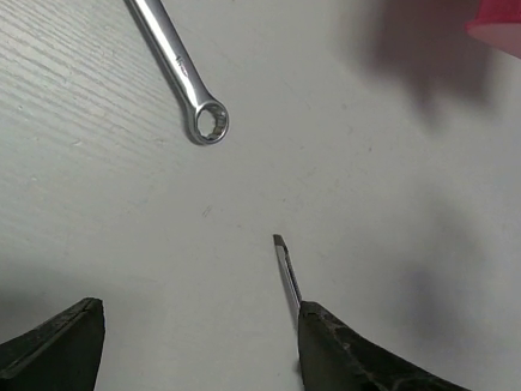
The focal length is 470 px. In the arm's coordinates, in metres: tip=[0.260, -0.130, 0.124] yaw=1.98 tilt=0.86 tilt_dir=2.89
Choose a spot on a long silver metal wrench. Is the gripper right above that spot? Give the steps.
Long silver metal wrench: pixel (146, 5)
Where the gripper would land: (81, 246)
Gap right in the image ~ 0.036 m
Gap up in the image ~ 0.114 m
Image right, in the arm's axes = (cos(yaw), sin(yaw)) = (cos(1.98), sin(1.98)) = (-0.398, 0.917)
Image up, in the arm's axes = (-sin(yaw), cos(yaw)) = (-0.917, -0.398)
Move = gap right * image right + gap up * image up = 0.036 * (-0.398, 0.917) + 0.114 * (-0.917, -0.398) = (-0.119, -0.012) m
Target = tip + move = (0.260, -0.130) + (-0.119, -0.012) = (0.141, -0.142) m
Length of the move = sqrt((-0.119)**2 + (-0.012)**2) = 0.120 m
Lined up (within 0.02 m)? 0.120 >= 0.02, so no
